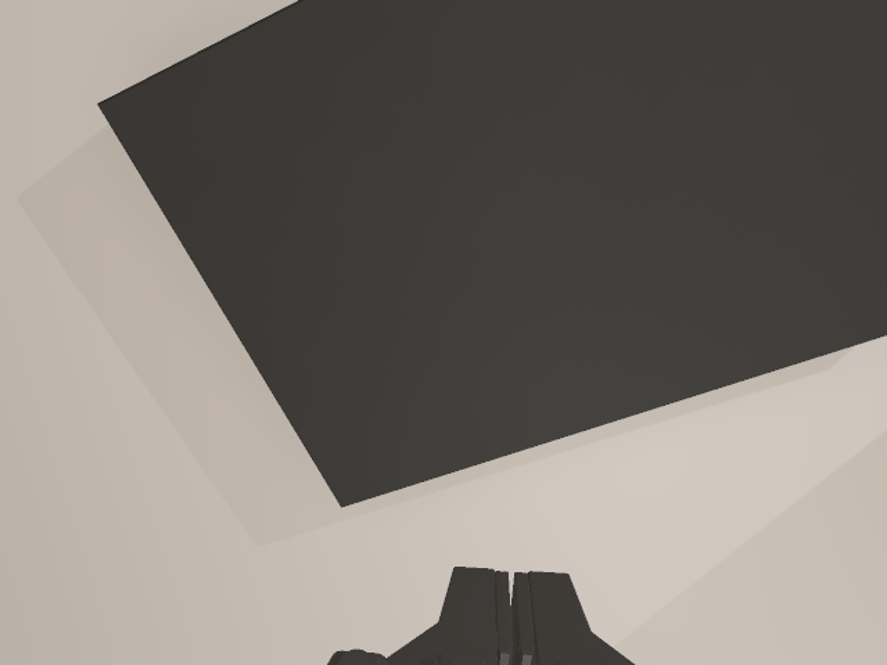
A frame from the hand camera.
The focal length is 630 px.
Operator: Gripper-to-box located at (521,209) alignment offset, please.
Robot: To line the gripper up with the box located at (521,209), it should move 0.7 cm right and 4.3 cm up.
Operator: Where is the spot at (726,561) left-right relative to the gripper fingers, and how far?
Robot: The left/right displacement of the spot at (726,561) relative to the tool tip is 11.0 cm right.
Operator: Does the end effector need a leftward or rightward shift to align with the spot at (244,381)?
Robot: Relative to the gripper, the spot at (244,381) is on the left.
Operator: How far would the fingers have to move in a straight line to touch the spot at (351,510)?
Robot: The spot at (351,510) is located 18.4 cm from the end effector's fingertips.
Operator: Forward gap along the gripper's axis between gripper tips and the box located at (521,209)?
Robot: Projected onto the approach axis, the distance from the fingertips to the box located at (521,209) comes to 11.3 cm.
